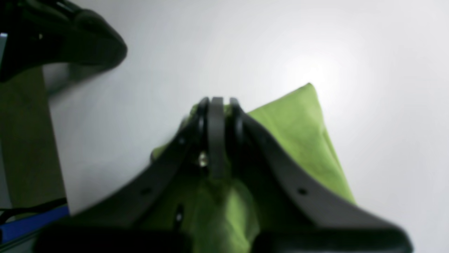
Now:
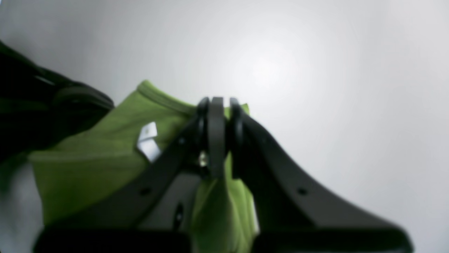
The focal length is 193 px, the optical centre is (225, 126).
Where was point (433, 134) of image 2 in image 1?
out of view
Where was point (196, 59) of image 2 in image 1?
[314, 34]
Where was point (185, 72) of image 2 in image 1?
[303, 47]
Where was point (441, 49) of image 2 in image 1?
out of view
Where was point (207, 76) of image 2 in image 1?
[325, 51]
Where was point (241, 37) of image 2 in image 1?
[361, 11]
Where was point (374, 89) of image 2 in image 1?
out of view
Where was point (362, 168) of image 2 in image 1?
out of view
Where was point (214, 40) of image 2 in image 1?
[333, 16]
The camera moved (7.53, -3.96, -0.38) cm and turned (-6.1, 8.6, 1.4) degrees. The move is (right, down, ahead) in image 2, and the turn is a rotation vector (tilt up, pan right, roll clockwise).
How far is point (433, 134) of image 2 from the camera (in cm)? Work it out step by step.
In image 1: out of view, so can't triangulate
Estimated depth ≈ 18.9 cm
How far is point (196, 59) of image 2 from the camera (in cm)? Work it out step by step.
In image 1: (314, 34)
Lens distortion: small
Without the rotation = (314, 34) rotated by (6.1, -8.6, -1.4) degrees = (282, 12)
Disparity in x = 282 − 196 = 86 px
Pixels from centre = 282 − 225 = 57 px
Depth = (focal length × move right − pixels from centre × move ahead) ÷ disparity = (193 × 7.53 − 57 × (-0.38)) ÷ 86 = (1453.29 − (-21.66)) ÷ 86 = 1474.95 ÷ 86 = 17.2 cm
